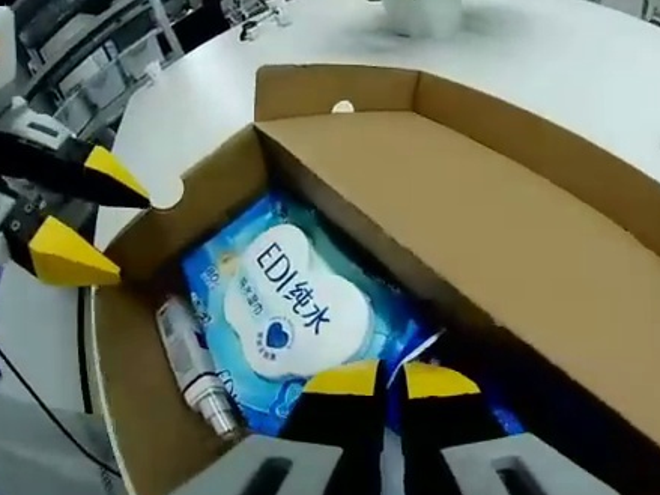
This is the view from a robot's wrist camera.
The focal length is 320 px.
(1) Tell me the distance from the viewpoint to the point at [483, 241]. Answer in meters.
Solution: 0.11
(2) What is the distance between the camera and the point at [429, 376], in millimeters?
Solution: 90
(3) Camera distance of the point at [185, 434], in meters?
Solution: 0.14
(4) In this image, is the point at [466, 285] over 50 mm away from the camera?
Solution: Yes.
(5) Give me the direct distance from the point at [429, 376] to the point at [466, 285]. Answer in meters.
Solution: 0.03
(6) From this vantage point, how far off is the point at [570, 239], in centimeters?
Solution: 12
